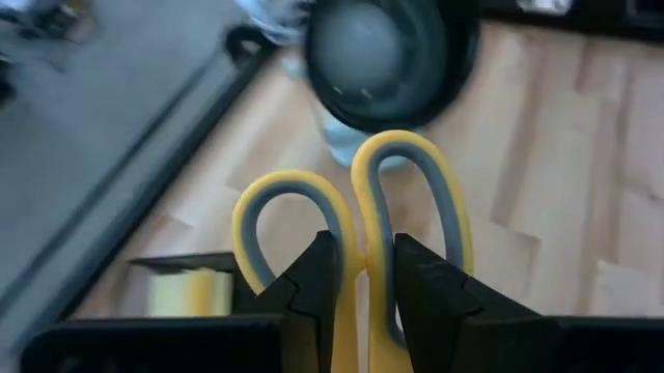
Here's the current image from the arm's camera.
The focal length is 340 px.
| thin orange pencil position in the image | Thin orange pencil not found |
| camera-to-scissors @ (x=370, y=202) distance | 10.1 centimeters |
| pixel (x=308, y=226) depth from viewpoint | 31.5 centimeters |
